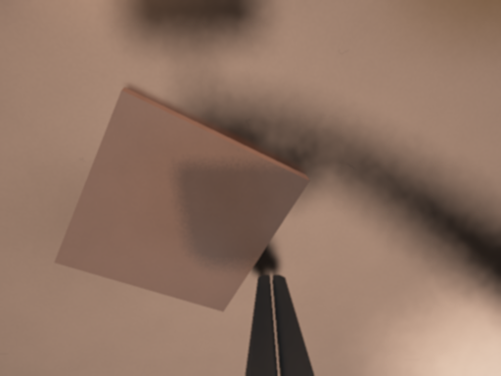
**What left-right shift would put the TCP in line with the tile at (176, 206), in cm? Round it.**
3 centimeters to the left to line up with the tile at (176, 206).

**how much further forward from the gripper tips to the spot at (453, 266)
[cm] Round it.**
Estimated 1 centimeter.

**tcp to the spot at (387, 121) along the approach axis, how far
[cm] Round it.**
Still 1 centimeter.

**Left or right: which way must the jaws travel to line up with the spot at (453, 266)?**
I'd say right.

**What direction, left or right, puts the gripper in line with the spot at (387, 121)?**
From what I can see, right.

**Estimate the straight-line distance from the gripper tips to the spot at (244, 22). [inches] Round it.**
The fingertips are 3 inches from the spot at (244, 22).

